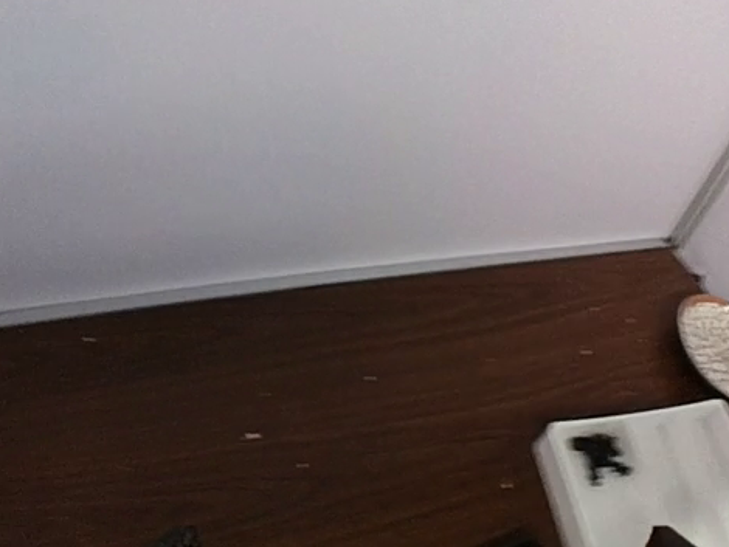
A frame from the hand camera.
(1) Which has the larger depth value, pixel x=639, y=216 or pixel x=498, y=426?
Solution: The more distant is pixel x=639, y=216.
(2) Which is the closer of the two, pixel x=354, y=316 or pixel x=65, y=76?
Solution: Pixel x=65, y=76, it seems.
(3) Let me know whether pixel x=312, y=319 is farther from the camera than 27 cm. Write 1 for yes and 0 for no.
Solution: 1
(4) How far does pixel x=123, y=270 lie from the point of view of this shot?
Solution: Close to 55.5 cm.
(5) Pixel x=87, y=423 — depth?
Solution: Its depth is about 45.5 cm.
